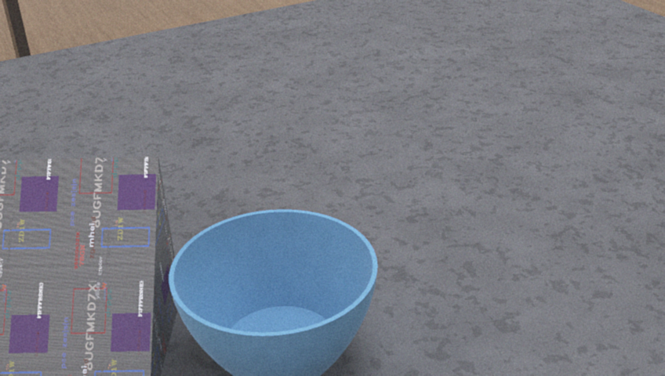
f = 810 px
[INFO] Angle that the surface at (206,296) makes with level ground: 66°
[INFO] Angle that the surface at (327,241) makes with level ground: 77°
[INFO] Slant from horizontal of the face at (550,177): 0°
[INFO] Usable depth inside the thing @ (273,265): 7.2cm
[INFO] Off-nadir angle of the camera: 59°
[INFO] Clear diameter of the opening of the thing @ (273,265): 13.9cm
